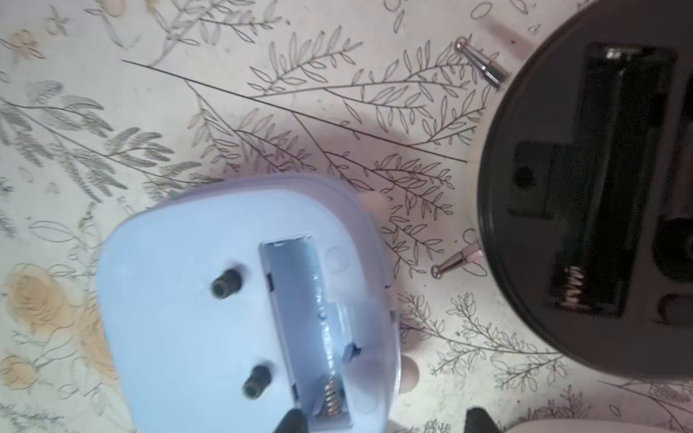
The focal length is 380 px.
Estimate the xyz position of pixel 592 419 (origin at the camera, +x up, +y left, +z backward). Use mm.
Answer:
(-75, -98, -140)

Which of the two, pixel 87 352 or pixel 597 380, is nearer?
pixel 597 380

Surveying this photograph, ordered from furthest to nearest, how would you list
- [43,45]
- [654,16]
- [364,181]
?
1. [43,45]
2. [364,181]
3. [654,16]

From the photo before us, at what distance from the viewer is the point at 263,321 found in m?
0.117

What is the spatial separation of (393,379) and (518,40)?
112 mm

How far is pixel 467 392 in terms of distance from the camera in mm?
148

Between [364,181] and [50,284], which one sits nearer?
[364,181]

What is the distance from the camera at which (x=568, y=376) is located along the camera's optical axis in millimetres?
138

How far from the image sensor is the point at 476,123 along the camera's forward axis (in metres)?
0.130

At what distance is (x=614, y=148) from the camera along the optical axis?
3.06 inches

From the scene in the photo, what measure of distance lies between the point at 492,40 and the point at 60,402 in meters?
0.238

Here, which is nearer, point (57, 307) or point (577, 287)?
point (577, 287)

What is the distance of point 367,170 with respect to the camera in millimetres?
142

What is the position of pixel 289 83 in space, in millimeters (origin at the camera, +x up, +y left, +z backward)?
(46, 20, -143)

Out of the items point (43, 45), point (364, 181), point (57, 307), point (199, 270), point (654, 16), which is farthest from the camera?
point (57, 307)

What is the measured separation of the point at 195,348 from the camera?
0.122 m

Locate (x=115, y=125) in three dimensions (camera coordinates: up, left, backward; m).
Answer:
(0.034, 0.091, -0.162)

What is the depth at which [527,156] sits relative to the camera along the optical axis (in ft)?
0.262

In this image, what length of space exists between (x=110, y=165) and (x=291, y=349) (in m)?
0.107

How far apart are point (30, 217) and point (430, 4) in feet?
0.603

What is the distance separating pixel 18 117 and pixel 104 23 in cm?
5.4

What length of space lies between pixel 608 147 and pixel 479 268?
2.71 inches

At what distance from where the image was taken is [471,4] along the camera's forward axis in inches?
4.92
